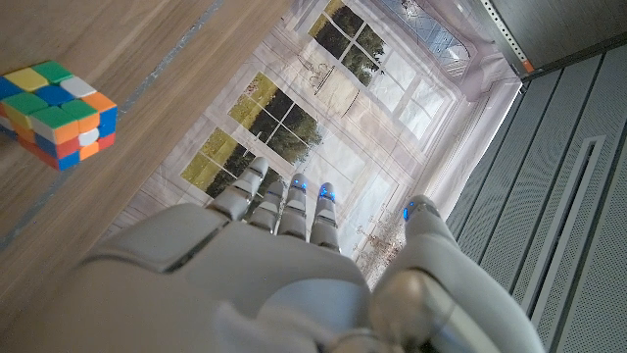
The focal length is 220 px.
Input: How far away does the surface at (x=475, y=47) sit from the point where this was shot (centimetres)?
Output: 84.4 cm.
Input: Please compute the straight-line distance between the surface at (x=475, y=47) and the cube at pixel (x=59, y=112). (in centimetres)
Output: 114.6 cm.
Input: Need the farther of the cube at pixel (x=59, y=112) and the surface at (x=138, y=189) from the camera.
Output: The surface at (x=138, y=189).
Input: In this image, is the surface at (x=207, y=125) over 20 cm away from the camera? Write 1 for yes and 0 for no.
Output: 1
Input: How far into the scene is the surface at (x=272, y=133), counting from the camera (centimetres)?
Output: 63.1 cm.
Input: Estimate the camera's range to the surface at (x=177, y=182). (in centimetres)
Output: 55.9 cm.
